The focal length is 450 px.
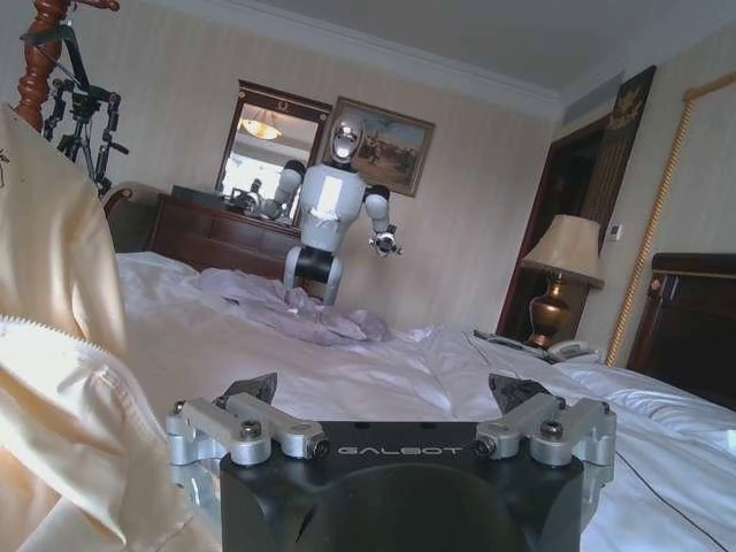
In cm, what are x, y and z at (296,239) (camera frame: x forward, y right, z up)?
(317.3, -46.6, 27.8)

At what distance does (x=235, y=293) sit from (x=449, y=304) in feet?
8.662

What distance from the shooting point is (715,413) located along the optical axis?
1.239m

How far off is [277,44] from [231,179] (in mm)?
1124

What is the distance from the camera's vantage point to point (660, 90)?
2.351m

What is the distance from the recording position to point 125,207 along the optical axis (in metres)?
2.905

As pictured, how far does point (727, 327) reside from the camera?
1532 millimetres

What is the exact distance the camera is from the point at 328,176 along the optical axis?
200.3 centimetres

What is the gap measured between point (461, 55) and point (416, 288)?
1.826 metres

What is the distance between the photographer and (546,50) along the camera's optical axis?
303.6 cm

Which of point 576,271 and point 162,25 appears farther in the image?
point 162,25

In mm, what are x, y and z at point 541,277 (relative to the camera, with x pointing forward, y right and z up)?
(3562, 1415, 12)

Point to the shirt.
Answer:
[58,381]

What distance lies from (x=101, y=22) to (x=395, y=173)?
100.56 inches

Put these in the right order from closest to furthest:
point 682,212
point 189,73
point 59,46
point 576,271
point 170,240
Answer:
point 59,46
point 682,212
point 576,271
point 170,240
point 189,73

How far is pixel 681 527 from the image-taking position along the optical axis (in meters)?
0.462

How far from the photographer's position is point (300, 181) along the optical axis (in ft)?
6.810

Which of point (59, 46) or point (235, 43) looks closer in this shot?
point (59, 46)
